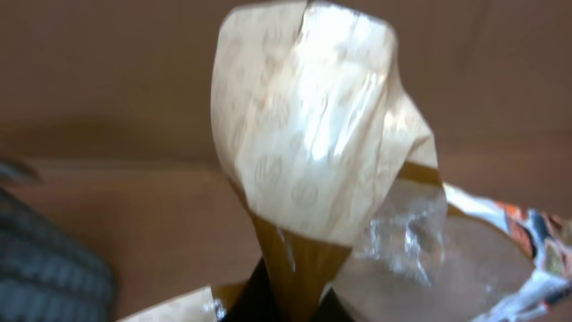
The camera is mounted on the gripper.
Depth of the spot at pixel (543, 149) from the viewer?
19.1 in
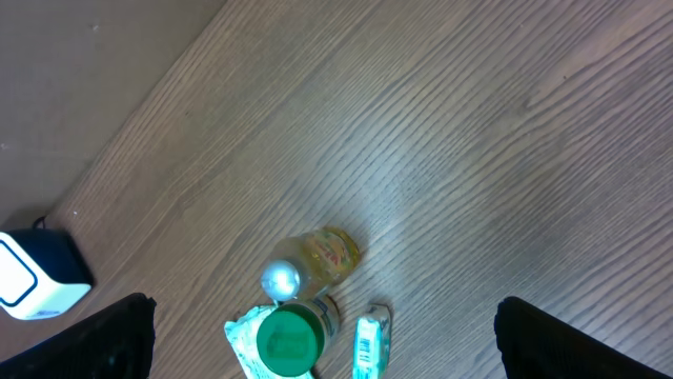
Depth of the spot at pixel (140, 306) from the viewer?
3.5 in
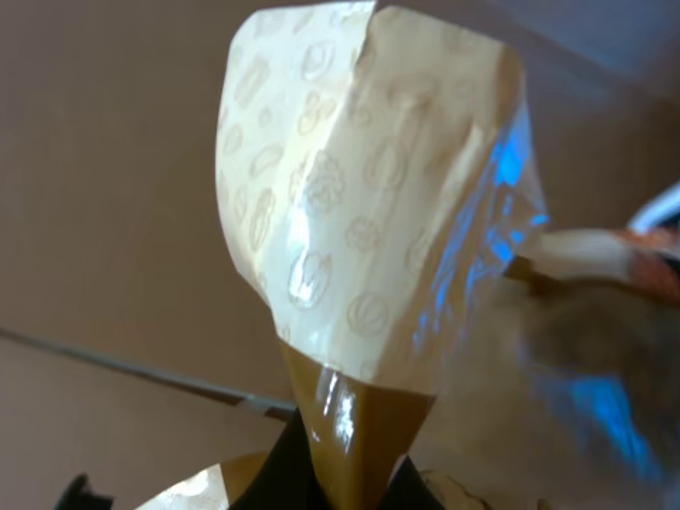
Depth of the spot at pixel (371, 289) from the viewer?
2.8 in
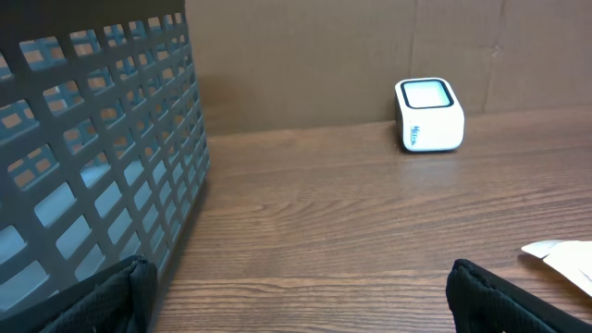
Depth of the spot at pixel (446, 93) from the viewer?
19.1 in
